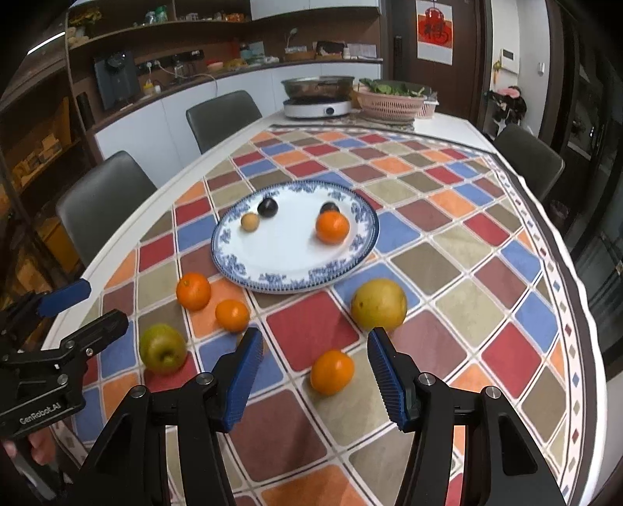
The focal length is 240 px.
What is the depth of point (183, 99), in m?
0.861
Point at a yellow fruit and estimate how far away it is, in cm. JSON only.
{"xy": [379, 304], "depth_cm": 18.3}
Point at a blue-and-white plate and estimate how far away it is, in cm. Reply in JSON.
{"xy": [288, 286], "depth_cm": 23.7}
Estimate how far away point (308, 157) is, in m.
0.477
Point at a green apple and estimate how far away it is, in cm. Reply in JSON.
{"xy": [162, 346], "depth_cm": 17.1}
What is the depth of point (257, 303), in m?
0.242
